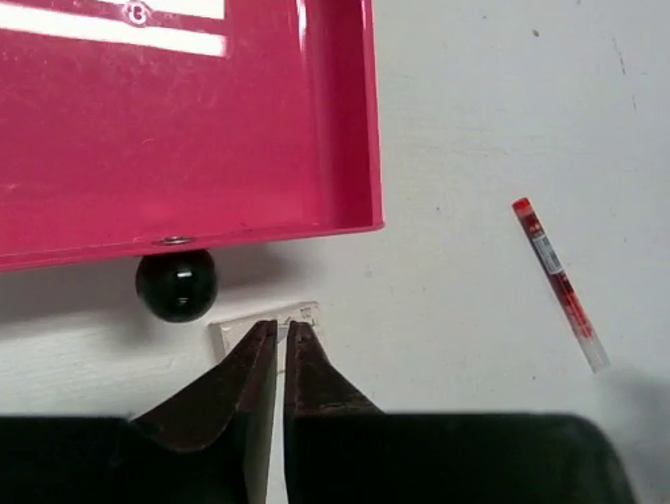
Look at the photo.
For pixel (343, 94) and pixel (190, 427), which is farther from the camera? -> pixel (343, 94)
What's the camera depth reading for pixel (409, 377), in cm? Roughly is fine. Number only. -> 31
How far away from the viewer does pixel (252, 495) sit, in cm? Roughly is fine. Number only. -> 6
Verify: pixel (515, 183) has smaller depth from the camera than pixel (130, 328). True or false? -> false
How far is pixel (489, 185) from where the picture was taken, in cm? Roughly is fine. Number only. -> 37
